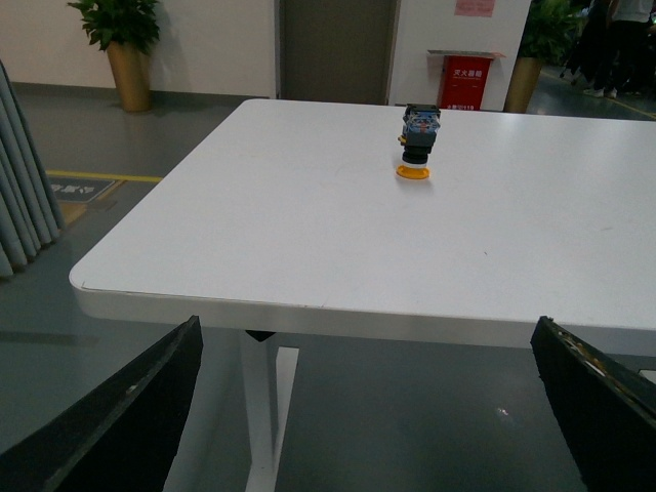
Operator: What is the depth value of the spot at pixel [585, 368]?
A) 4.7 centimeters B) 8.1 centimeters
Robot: B)
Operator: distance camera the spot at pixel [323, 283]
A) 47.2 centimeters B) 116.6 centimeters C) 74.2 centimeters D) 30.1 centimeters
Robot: D)
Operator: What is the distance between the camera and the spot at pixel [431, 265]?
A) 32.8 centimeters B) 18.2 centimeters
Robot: A)
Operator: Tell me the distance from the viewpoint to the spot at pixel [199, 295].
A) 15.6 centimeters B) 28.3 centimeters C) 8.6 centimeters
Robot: B)
